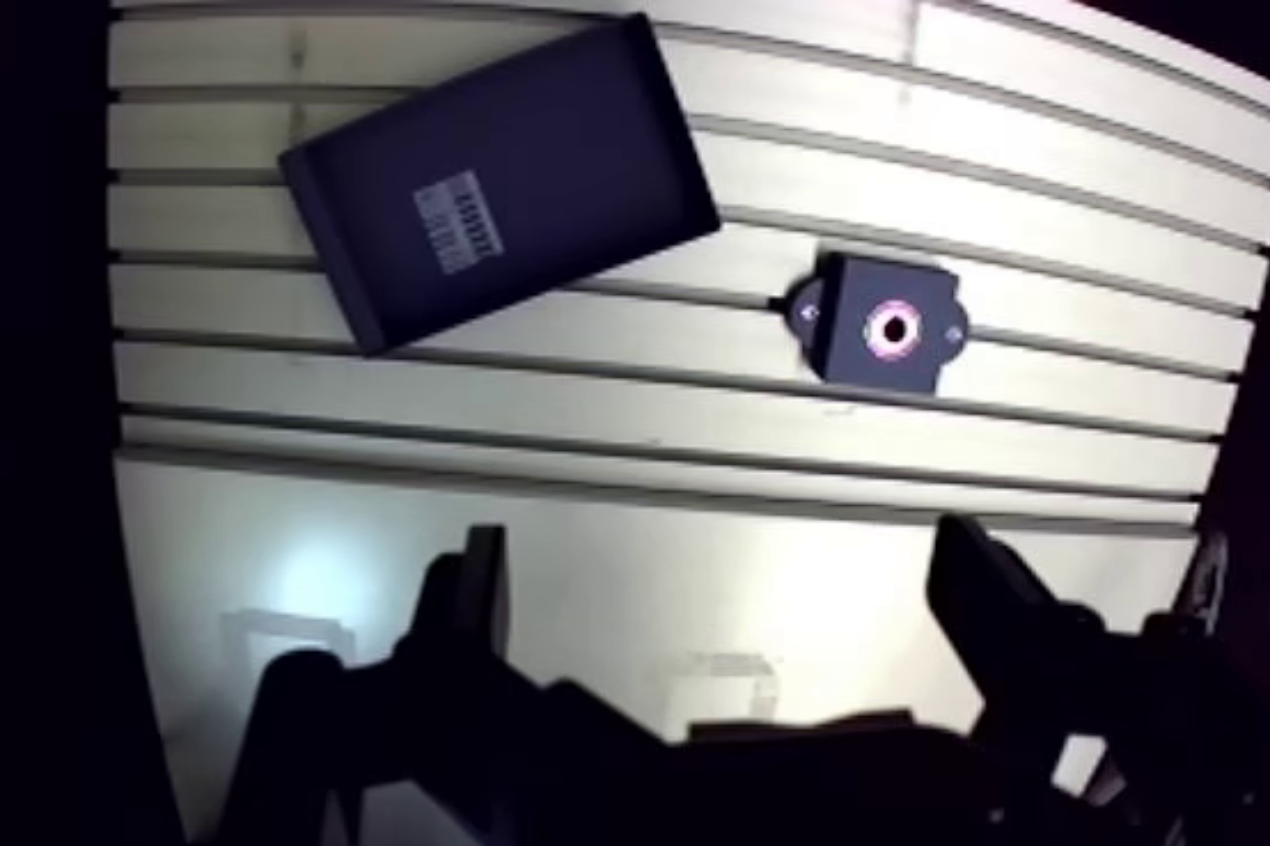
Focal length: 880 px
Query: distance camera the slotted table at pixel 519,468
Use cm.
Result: The camera is 54.0 centimeters from the slotted table at pixel 519,468.
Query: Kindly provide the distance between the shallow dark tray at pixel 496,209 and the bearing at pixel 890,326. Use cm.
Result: The distance is about 23.6 centimeters.
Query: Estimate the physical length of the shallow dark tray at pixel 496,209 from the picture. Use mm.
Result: Around 210 millimeters long.
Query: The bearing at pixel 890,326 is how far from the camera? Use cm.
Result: Close to 48.7 centimeters.
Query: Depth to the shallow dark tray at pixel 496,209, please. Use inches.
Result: About 18.7 inches from the camera.
